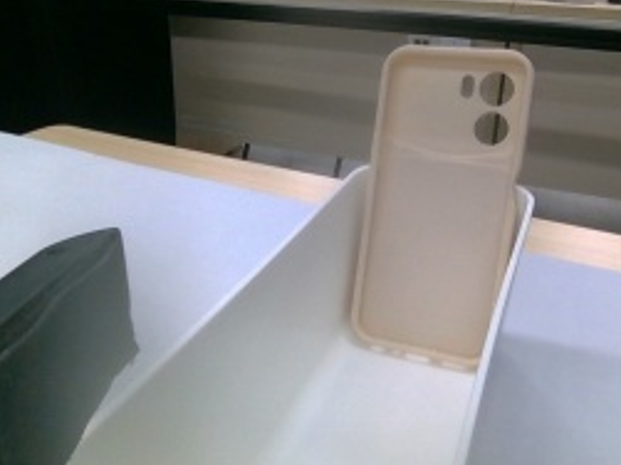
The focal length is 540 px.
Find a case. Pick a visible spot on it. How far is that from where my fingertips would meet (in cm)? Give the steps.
Where the fingertips would meet: at (385, 250), depth ~ 11.2 cm
Case: at (444, 204), depth ~ 29.7 cm
Ahead = object depth - fingertip depth = 29.7 - 11.2 = 18.5 cm
Right of the fingertips ~ 4.7 cm
Down from the fingertips ~ -1.2 cm
Distance = sqrt(ahead**2 + right**2 + down**2) = sqrt(18.5**2 + 4.7**2 + (-1.2)**2) = 19.1 cm
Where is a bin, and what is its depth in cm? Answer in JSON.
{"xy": [246, 322], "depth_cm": 20.8}
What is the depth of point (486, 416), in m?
0.276
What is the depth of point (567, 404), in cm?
28.3
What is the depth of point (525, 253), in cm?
40.4
